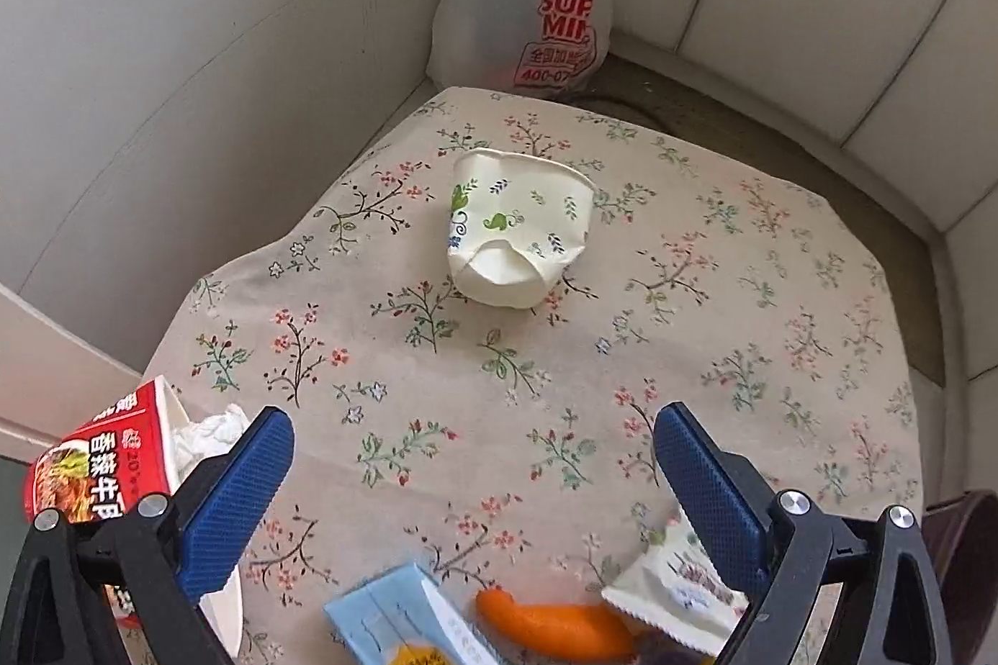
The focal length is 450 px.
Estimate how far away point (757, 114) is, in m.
0.715
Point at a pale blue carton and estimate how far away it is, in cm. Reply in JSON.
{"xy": [425, 661], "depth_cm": 14.1}
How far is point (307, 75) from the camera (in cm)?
43.9
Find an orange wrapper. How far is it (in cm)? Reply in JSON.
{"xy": [555, 629], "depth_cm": 15.9}
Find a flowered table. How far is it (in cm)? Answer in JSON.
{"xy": [735, 316], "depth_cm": 25.9}
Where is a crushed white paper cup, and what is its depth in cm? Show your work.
Pixel: (515, 229)
Edge pixels: (448, 221), (586, 242)
Size in the image = sqrt((586 - 448)^2 + (242 - 221)^2) = 140 px
Physical size ≈ 7.7 cm
Depth = focal length * physical size / size in the image = 450 * 7.7 / 140 = 24.8 cm
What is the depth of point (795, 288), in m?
0.272
